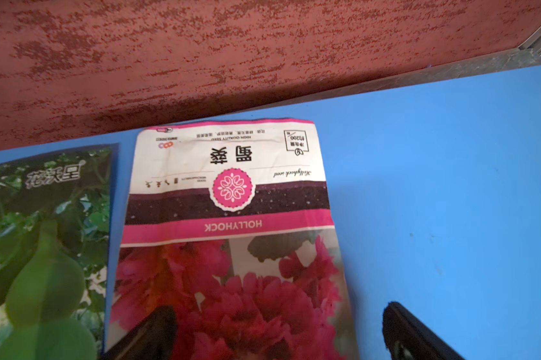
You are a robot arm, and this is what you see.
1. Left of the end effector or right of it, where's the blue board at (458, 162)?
The blue board at (458, 162)? right.
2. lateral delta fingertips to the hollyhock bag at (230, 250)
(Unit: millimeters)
Probably 25 mm left.
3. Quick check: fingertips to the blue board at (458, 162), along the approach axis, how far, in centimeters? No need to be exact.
7 cm along the approach axis.
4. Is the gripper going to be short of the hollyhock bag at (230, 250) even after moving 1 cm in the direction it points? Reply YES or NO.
YES
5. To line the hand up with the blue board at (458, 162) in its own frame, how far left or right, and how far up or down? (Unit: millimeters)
It's 117 mm right and 40 mm up.
